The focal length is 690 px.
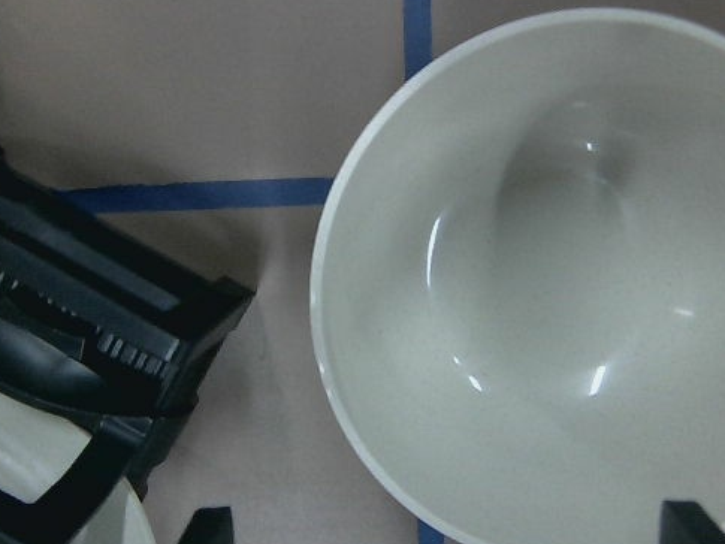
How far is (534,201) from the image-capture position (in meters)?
0.248

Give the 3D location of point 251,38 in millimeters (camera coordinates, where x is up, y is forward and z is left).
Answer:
(82, 245, 39)

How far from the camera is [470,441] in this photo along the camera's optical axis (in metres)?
0.226

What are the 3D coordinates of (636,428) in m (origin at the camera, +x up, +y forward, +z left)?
(-0.052, 0.228, -0.091)

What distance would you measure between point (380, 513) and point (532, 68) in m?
0.173

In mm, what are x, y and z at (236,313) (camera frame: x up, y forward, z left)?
(-14, 234, 42)

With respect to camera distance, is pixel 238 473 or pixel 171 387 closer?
pixel 171 387

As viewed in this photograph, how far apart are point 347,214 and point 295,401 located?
97 millimetres

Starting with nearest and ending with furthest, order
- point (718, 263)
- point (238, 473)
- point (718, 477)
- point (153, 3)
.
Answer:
point (718, 477), point (718, 263), point (153, 3), point (238, 473)

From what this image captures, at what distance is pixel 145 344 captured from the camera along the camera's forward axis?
7.14 inches

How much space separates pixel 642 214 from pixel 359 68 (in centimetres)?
11.3

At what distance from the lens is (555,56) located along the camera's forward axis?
194 millimetres

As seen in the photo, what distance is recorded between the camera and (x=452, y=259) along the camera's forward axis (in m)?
0.253

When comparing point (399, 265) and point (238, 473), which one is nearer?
point (399, 265)

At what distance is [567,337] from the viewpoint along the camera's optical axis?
0.256 m

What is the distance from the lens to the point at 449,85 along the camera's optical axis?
0.189m

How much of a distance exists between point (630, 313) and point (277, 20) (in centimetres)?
16.6

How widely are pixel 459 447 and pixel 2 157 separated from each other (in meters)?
0.190

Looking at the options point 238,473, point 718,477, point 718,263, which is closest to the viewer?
point 718,477

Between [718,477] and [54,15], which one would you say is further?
[54,15]

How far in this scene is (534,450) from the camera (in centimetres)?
23.0

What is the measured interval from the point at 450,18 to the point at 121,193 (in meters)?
0.133

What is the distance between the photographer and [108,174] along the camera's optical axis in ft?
0.831
